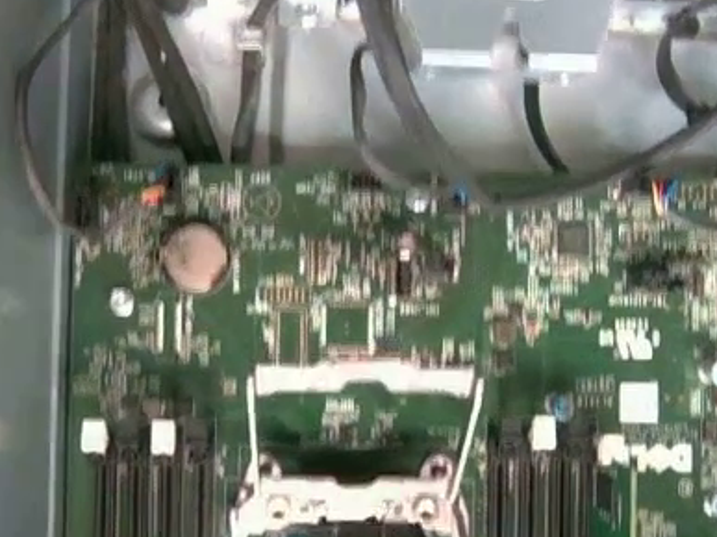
camera range to point (330,163) - 0.258 metres.
true distance point (67,8) to point (210,62) - 0.050 metres.
measured depth of point (528,371) - 0.245 metres.
Distance (point (647,404), point (330,163)) - 0.135 metres.
distance camera to point (647,404) - 0.247 metres.
